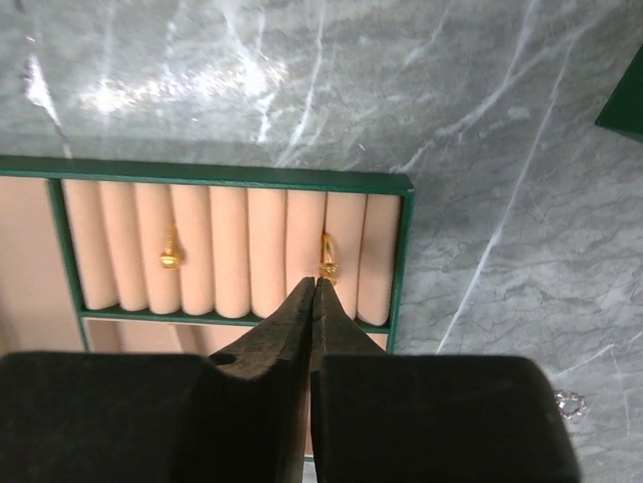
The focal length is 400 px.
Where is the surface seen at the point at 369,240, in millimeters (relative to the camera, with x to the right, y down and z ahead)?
(17, 1, 166)

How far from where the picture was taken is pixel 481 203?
17.8cm

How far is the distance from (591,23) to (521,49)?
0.086 feet

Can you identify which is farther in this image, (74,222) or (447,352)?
(447,352)

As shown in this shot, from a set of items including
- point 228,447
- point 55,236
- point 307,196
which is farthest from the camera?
point 55,236

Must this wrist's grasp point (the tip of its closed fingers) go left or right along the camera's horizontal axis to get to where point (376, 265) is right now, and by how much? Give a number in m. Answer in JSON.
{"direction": "right", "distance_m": 0.025}

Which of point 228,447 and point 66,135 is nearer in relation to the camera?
point 228,447

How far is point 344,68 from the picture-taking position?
0.159 m

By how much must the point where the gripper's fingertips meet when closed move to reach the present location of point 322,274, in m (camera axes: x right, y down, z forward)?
(0.002, -0.004, 0.018)

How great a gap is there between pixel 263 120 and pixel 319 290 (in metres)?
0.082

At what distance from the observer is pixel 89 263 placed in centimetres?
17.5

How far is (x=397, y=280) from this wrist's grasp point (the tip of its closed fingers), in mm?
41

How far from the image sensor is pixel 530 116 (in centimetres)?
16.3

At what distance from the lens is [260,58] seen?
0.522 feet

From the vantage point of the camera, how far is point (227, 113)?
0.168m

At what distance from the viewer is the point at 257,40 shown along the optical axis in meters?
0.157

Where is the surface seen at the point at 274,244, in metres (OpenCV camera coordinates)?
(-0.023, 0.002, 0.168)

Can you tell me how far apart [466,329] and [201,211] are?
0.143m

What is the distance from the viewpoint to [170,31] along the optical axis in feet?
0.514

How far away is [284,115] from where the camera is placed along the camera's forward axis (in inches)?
6.58

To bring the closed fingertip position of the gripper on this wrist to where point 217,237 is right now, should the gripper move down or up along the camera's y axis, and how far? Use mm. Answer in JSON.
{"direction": "up", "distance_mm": 19}

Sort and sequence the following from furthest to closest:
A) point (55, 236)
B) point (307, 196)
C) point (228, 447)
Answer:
1. point (55, 236)
2. point (307, 196)
3. point (228, 447)

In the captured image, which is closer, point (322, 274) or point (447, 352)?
point (322, 274)

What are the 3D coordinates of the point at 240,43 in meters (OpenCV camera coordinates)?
(-0.036, -0.079, 0.157)

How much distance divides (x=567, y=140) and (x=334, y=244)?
108 millimetres

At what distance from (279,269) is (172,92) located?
0.088 meters

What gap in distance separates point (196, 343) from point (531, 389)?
199 mm
